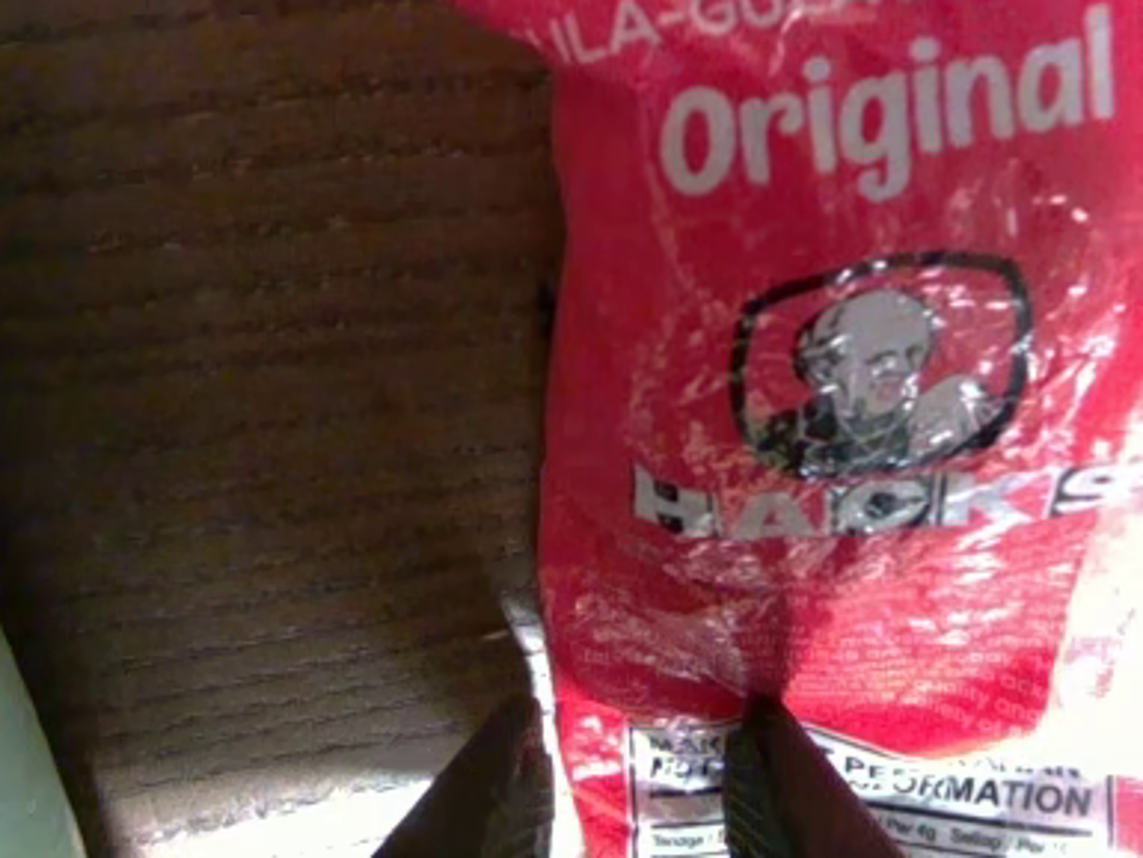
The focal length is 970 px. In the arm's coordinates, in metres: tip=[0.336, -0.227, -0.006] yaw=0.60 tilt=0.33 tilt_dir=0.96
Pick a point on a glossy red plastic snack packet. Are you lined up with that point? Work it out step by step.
Glossy red plastic snack packet: at (1067, 170)
Going straight down, the gripper lands at: (618, 749)
Error right in the picture ≈ 0.026 m
Error up in the picture ≈ 0.057 m
Picture right, in the arm's axes = (cos(yaw), sin(yaw)) = (cos(0.60), sin(0.60)) = (0.825, 0.565)
Picture up, in the arm's axes = (-sin(yaw), cos(yaw)) = (-0.565, 0.825)
Move = error right × picture right + error up × picture up = 0.026 × (0.825, 0.565) + 0.057 × (-0.565, 0.825) = (-0.011, 0.062) m
New position = tip + move = (0.336, -0.227) + (-0.011, 0.062) = (0.325, -0.165) m
Distance to move = √((-0.011)² + 0.062²) = 0.063 m
Lined up (within 0.02 m)? 0.063 ≥ 0.02, so no
